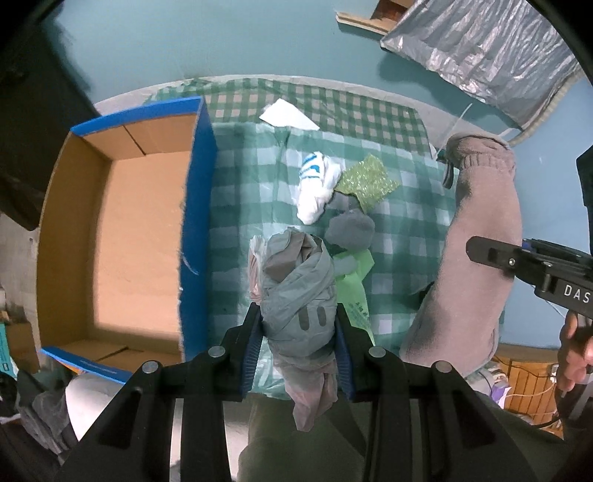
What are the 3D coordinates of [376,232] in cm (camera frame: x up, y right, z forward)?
(2.5, 12.0, 32.0)

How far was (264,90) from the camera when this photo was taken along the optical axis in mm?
689

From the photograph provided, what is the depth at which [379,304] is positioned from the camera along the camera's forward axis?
303 mm

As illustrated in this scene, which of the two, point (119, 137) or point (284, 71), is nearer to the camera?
point (119, 137)

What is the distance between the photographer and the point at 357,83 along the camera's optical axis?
2.339 feet

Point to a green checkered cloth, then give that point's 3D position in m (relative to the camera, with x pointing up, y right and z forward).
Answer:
(408, 223), at (0.042, 0.181, 0.332)

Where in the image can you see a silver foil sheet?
[482,48]

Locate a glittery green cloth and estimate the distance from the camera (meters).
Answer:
(367, 182), 0.310 meters

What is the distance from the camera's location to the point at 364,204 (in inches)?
11.22

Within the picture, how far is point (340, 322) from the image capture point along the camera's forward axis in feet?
0.324

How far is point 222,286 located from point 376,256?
0.216 m

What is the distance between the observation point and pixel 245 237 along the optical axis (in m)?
0.291

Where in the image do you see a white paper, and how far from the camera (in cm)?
[287,115], 69.1 cm

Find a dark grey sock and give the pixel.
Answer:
[352, 228]

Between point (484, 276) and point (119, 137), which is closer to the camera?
point (484, 276)

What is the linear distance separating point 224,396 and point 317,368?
5.6 cm

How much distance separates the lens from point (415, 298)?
31.3 cm

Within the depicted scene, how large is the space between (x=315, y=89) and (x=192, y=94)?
1.549 ft

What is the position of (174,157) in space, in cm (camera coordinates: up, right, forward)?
(14.0, -18.5, 29.2)

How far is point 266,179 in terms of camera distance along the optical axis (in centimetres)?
30.8

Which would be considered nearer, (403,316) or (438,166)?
(403,316)

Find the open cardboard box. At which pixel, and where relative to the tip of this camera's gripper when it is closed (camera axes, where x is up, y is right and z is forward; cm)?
(111, 237), offset (5.2, -27.5, 12.8)

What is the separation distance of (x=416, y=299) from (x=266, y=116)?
0.720 meters
